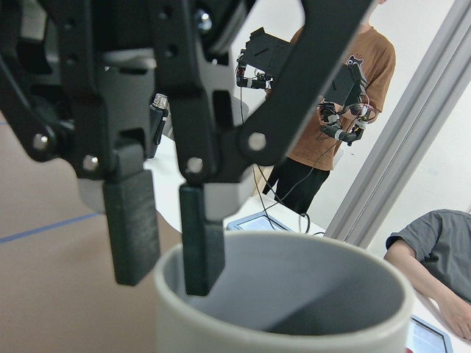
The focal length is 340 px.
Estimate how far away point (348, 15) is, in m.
0.076
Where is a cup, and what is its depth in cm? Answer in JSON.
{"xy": [290, 292], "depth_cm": 15.5}
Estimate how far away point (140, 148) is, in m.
0.111
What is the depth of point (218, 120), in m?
0.099
